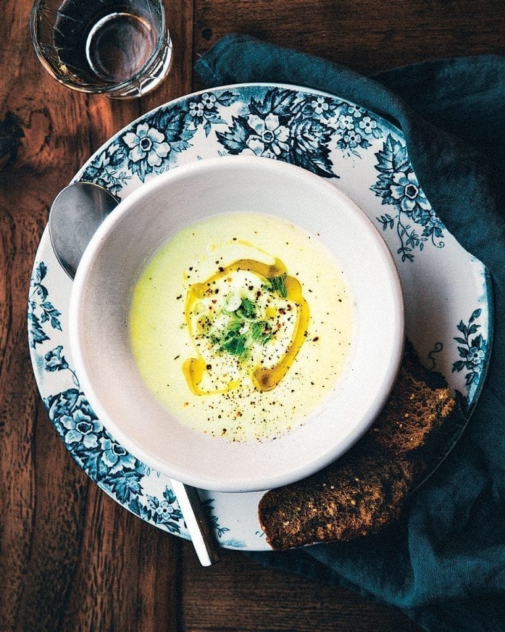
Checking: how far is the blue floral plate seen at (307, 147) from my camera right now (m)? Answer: 0.494 metres.
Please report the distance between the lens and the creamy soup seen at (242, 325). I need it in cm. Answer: 51.9 centimetres.
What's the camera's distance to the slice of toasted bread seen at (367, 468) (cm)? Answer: 49.4 centimetres.
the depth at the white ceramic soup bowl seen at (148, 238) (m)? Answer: 0.507 metres.
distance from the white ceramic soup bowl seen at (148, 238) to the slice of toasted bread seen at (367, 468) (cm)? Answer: 16.7 centimetres.
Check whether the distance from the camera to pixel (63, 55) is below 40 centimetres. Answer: No.
